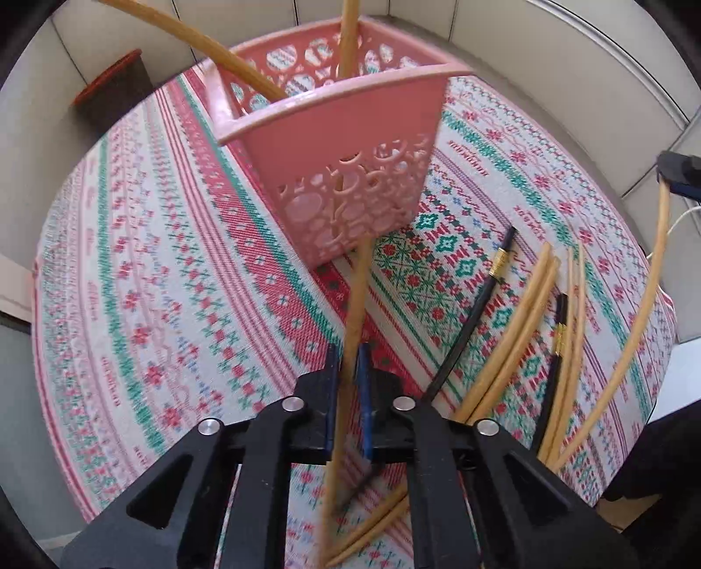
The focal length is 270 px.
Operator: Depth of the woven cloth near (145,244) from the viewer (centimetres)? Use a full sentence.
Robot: The camera is separated from the woven cloth near (145,244) by 15.6 centimetres.
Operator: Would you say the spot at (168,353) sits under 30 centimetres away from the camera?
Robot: yes
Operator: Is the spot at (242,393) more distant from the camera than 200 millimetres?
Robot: no
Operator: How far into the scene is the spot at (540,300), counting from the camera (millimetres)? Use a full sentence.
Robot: Seen from the camera, the spot at (540,300) lies at a depth of 132 millimetres.
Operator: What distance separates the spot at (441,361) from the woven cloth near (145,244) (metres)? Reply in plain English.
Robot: Straight-line distance, the spot at (441,361) to the woven cloth near (145,244): 0.212 metres.
